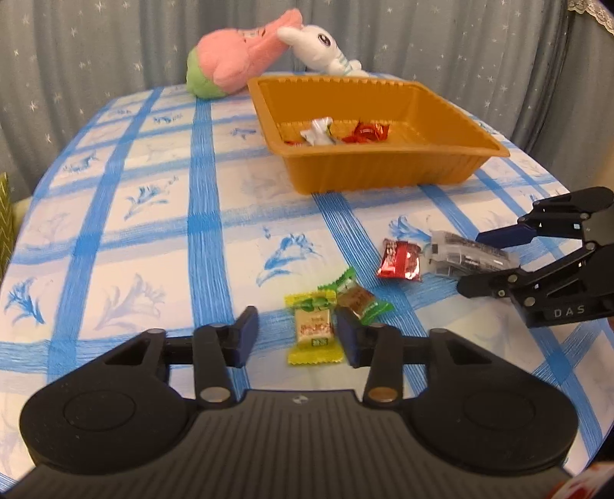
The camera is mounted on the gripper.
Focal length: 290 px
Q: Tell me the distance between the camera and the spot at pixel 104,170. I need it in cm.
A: 28.9 centimeters
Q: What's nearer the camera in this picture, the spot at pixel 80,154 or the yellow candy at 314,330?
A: The yellow candy at 314,330
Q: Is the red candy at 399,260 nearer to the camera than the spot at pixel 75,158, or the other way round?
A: The red candy at 399,260
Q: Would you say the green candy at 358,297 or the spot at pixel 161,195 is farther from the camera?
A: The spot at pixel 161,195
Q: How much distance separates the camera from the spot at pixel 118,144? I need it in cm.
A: 33.8 centimeters
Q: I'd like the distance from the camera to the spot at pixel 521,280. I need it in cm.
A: 14.3 centimeters
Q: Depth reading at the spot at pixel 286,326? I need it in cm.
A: 17.2 centimeters
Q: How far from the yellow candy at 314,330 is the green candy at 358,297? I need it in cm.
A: 3.5 centimeters
